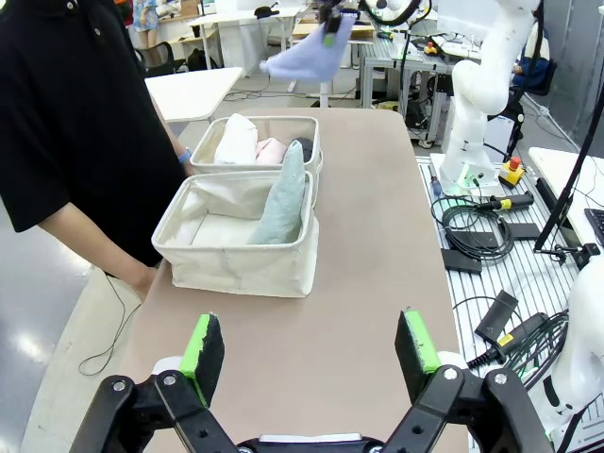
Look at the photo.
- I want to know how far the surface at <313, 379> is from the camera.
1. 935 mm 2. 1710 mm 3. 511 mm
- 3. 511 mm
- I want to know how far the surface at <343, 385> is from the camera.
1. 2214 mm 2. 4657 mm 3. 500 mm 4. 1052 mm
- 3. 500 mm
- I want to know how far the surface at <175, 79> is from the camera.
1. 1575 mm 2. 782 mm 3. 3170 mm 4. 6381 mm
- 1. 1575 mm
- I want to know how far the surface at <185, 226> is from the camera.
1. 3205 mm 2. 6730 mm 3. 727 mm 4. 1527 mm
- 3. 727 mm
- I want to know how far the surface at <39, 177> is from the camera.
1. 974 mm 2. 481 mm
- 2. 481 mm
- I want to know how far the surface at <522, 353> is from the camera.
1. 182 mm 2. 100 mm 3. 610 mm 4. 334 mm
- 3. 610 mm
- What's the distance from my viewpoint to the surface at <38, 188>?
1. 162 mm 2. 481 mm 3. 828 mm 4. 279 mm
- 2. 481 mm
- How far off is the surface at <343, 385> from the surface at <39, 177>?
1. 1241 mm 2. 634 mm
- 2. 634 mm
